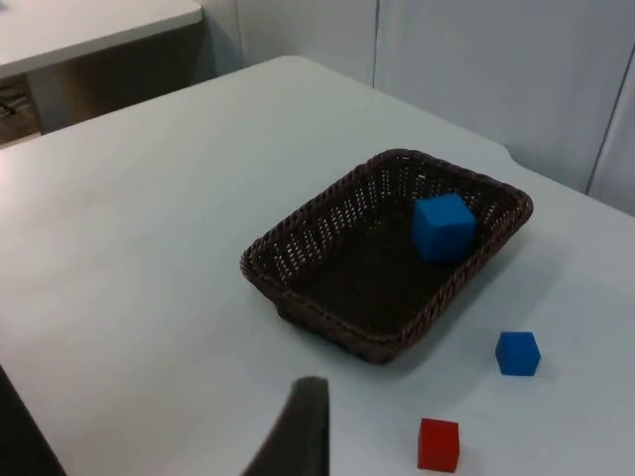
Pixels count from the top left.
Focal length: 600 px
Question: will need to grip the small blue cube at x=519, y=353, how wide is it
Roughly is fine. Use a full sentence.
Answer: The span of the small blue cube at x=519, y=353 from edge to edge is 4 cm.

Question: the depth at the red cube at x=439, y=443? Roughly is fine. Use a full sentence.
Answer: Looking through the camera, the red cube at x=439, y=443 is about 47 cm away.

Question: How far would I have to move to get from the small blue cube at x=519, y=353 to the red cube at x=439, y=443 in a straight line? Roughly is fine. Use a full sentence.
Answer: The small blue cube at x=519, y=353 and the red cube at x=439, y=443 are 12 cm apart.

